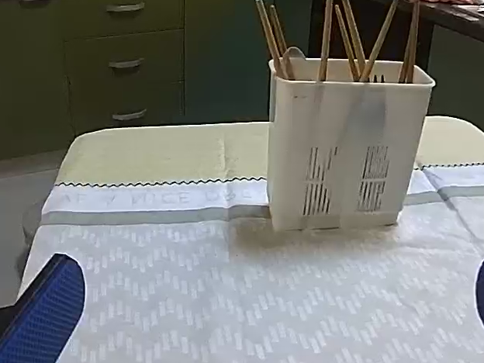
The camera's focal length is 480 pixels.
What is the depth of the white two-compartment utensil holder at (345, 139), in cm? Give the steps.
Physical size ~ 14.0 cm
Opposite edges: (269, 143), (418, 147)
Size in the image = sqrt((418 - 269)**2 + (147 - 143)**2) = 149 px
Depth = focal length * physical size / size in the image = 480 * 14.0 / 149 = 45.1 cm
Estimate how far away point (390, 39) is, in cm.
140.0
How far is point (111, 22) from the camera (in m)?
1.685
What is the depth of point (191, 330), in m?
0.341
